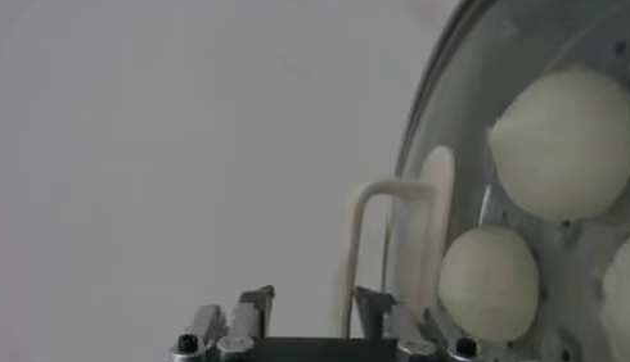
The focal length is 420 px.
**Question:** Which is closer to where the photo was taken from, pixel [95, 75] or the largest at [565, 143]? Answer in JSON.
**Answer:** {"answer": "largest at [565, 143]"}

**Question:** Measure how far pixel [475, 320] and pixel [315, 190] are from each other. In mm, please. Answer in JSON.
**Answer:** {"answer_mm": 297}

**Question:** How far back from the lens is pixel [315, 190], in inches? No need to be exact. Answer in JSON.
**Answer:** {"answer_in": 21}

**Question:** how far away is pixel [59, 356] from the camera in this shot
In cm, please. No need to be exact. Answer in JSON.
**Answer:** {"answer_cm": 50}

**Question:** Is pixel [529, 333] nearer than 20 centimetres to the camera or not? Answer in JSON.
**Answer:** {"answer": false}

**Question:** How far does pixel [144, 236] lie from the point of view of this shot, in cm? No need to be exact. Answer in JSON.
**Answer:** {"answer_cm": 52}

